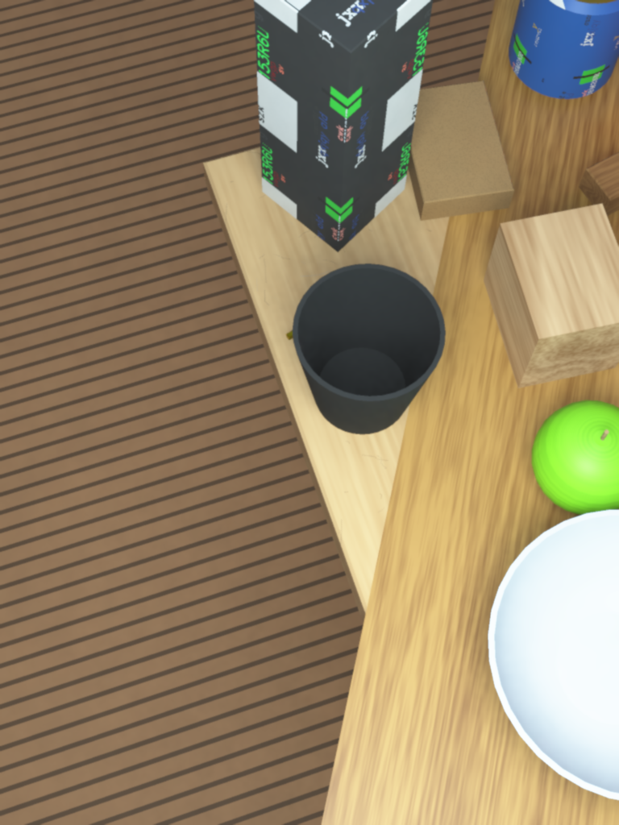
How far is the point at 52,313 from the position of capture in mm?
1626

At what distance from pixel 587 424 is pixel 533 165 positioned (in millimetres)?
224

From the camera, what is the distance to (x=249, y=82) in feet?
5.817

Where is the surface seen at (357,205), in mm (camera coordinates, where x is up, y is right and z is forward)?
(131, 30, 771)

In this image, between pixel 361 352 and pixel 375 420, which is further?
pixel 361 352

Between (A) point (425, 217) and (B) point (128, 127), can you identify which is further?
(B) point (128, 127)

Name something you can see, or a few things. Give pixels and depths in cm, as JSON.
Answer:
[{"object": "block", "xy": [556, 294], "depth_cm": 71.3}, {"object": "cup", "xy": [367, 344], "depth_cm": 76.9}]

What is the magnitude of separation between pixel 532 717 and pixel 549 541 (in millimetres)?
97

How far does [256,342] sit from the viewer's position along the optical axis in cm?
161.3

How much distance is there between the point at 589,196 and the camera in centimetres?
81.6

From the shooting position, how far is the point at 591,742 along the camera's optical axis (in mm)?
676

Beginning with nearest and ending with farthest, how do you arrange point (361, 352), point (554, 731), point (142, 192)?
point (554, 731)
point (361, 352)
point (142, 192)

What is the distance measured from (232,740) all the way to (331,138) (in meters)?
0.904

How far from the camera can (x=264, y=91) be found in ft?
2.343

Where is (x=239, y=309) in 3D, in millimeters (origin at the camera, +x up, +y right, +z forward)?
(137, -93, 1631)

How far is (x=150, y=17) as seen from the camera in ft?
5.959

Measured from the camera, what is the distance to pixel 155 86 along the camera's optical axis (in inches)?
69.62

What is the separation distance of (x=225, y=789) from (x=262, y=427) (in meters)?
0.448
